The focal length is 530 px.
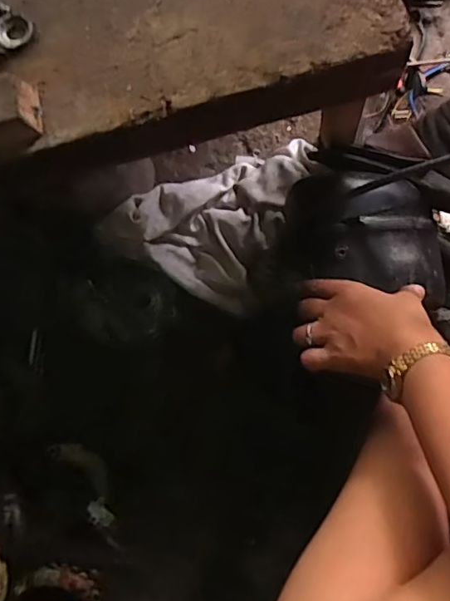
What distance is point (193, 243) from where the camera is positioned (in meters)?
0.712

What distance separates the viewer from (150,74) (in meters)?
0.404

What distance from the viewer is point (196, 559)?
70.3 cm

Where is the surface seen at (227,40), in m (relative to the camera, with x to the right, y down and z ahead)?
(0.001, -0.210, 0.397)

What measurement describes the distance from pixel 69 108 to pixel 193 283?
1.070ft

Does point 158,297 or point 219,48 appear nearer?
point 219,48

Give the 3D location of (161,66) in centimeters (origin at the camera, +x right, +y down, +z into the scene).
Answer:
(-5.0, -18.7, 40.3)

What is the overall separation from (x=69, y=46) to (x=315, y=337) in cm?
32.3

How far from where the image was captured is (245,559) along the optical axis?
69.0 cm

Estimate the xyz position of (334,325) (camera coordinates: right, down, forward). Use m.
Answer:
(0.099, 0.019, 0.471)

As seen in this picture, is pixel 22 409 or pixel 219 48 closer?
pixel 219 48

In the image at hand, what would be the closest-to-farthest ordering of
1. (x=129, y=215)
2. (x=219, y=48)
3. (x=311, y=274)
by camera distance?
1. (x=219, y=48)
2. (x=311, y=274)
3. (x=129, y=215)

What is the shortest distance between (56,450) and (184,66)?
0.510 m

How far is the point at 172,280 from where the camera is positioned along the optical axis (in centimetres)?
69.1

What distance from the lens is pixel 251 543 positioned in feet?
2.268

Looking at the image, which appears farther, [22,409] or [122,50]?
[22,409]

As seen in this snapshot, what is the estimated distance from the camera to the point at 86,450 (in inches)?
28.65

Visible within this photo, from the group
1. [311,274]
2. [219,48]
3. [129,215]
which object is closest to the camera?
[219,48]

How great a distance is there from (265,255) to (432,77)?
36.4 cm

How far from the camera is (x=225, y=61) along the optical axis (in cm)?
39.5

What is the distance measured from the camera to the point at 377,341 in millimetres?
435

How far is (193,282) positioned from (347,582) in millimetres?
409

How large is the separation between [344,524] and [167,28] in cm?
40.3
